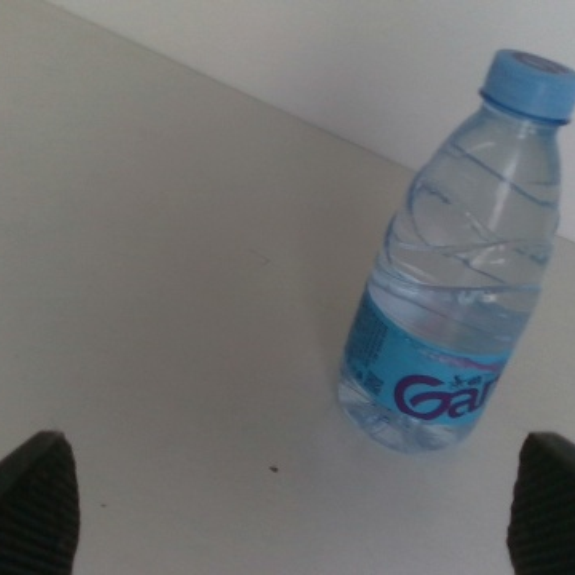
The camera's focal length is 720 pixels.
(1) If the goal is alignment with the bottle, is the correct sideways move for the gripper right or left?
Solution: right
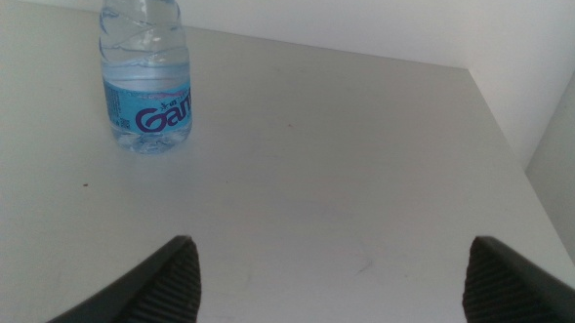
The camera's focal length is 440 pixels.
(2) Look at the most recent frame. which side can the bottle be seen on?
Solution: left
